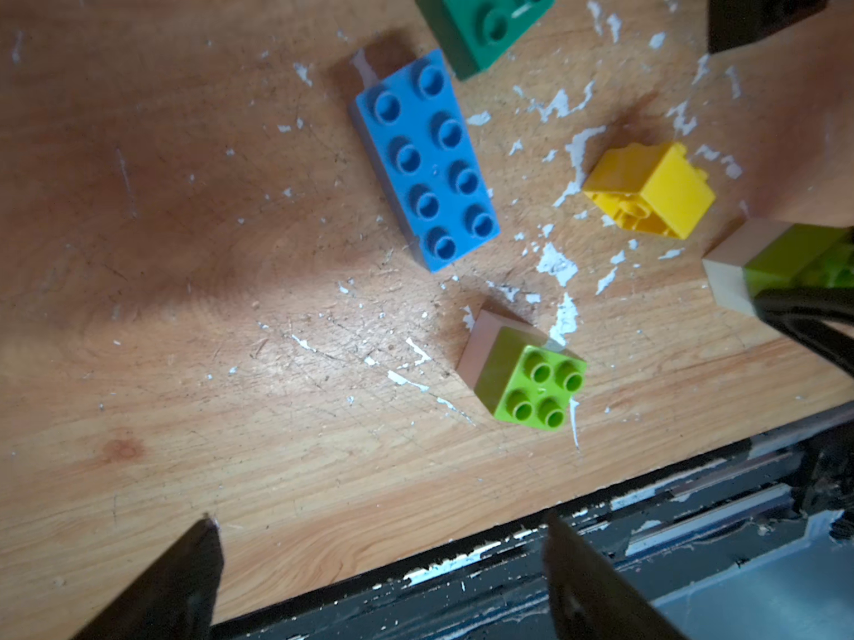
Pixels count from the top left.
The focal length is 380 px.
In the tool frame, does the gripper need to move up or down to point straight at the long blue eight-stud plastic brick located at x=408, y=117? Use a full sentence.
In the end effector's frame, the vertical direction toward the long blue eight-stud plastic brick located at x=408, y=117 is up.

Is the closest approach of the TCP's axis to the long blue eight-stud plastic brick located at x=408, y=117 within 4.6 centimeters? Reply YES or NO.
NO

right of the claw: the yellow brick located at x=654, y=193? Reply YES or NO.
YES

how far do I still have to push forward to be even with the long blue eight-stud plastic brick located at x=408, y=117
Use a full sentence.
Counting only the direction the gripper points, the long blue eight-stud plastic brick located at x=408, y=117 is ahead of the jaw tips by 7.9 centimeters.

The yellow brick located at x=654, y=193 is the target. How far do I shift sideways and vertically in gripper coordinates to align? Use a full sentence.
The sideways and vertical offset from the gripper's axis to the yellow brick located at x=654, y=193 is 10.4 centimeters right and 6.5 centimeters up.

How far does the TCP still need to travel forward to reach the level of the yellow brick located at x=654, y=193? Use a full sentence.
Measured along the approach axis, the fingertips are short of the yellow brick located at x=654, y=193 by 8.4 centimeters.

